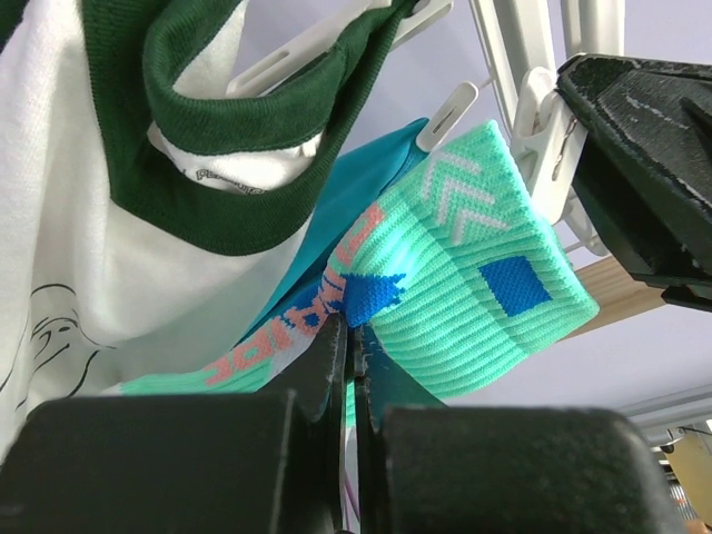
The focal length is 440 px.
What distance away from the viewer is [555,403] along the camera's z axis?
63.8cm

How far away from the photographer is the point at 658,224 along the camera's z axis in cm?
15.6

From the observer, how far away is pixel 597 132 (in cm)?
13.0

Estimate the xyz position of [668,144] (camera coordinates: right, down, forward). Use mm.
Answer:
(90, -37, 124)

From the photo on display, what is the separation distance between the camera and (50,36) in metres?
0.10

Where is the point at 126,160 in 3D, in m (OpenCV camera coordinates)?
(-0.074, -0.035, 0.137)

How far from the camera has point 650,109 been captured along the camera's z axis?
12.5 cm

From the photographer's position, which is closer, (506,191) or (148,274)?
(506,191)

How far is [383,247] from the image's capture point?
12.5cm

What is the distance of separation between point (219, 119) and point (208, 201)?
46mm

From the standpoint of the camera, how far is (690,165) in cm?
12.3

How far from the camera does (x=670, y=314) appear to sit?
0.53 metres

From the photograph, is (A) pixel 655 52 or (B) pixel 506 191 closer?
(B) pixel 506 191

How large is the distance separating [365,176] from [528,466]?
1.012ft

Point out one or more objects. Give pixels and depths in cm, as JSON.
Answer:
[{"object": "teal cloth", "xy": [367, 189], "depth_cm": 33.0}, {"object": "sock", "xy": [490, 300], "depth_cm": 13.5}]

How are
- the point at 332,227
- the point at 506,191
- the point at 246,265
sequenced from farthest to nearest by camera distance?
the point at 332,227
the point at 246,265
the point at 506,191

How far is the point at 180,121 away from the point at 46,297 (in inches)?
4.47

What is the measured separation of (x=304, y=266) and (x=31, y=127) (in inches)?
9.66
